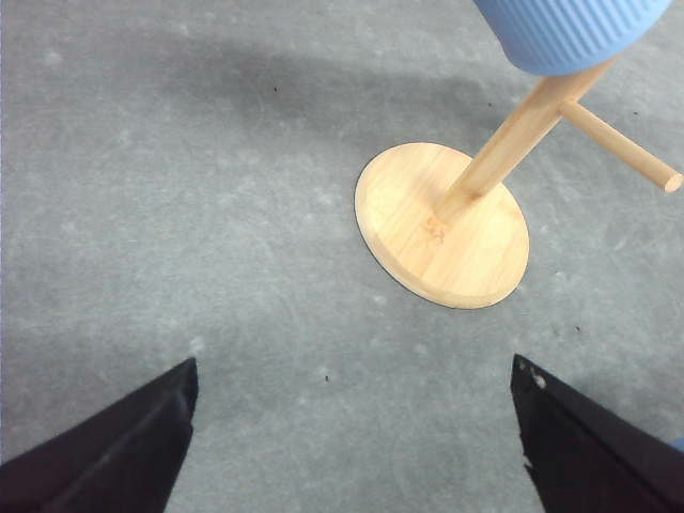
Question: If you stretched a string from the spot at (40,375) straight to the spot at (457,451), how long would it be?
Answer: 24.3 cm

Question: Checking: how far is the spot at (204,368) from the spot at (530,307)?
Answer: 25.2 cm

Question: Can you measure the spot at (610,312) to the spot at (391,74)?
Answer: 29.5 cm

